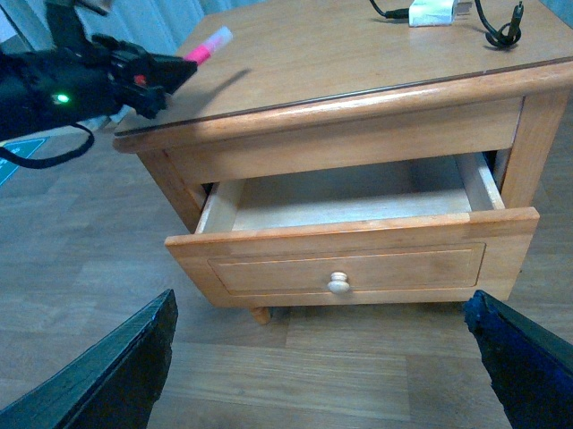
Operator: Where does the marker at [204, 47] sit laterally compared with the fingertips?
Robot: Roughly 9.3cm left.
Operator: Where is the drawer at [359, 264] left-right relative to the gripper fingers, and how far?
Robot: Best guess: 6.6cm right.
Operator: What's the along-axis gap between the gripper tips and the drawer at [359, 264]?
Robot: About 22.1cm, forward only.
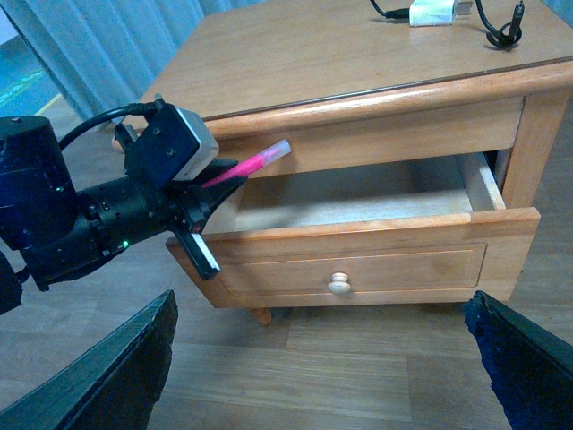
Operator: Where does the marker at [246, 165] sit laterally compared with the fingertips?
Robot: Roughly 4.6cm left.
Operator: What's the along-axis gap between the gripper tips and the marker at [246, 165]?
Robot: About 23.6cm, forward only.
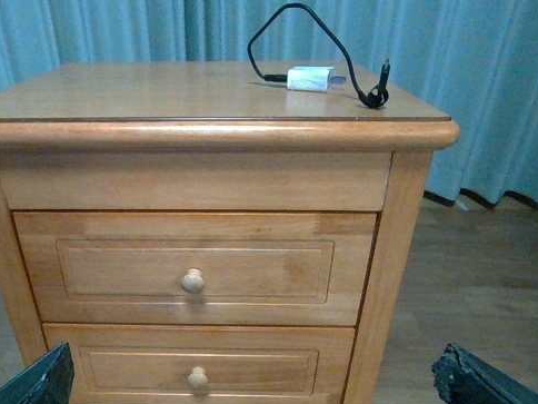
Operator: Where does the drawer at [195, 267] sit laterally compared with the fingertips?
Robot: Roughly 2.7cm left.
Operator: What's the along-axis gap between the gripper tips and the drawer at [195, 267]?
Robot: About 32.5cm, forward only.
